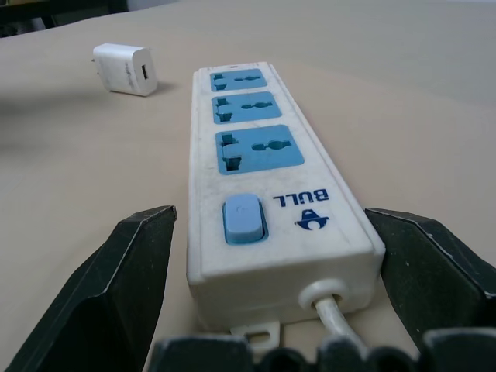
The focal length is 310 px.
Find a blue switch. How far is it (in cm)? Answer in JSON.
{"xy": [243, 215], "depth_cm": 8.9}
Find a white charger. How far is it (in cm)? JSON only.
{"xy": [125, 66], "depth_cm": 24.9}
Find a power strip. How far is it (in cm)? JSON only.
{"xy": [283, 239], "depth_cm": 8.6}
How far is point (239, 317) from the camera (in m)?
0.09
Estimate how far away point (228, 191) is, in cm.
10.3
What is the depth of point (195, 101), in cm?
16.2
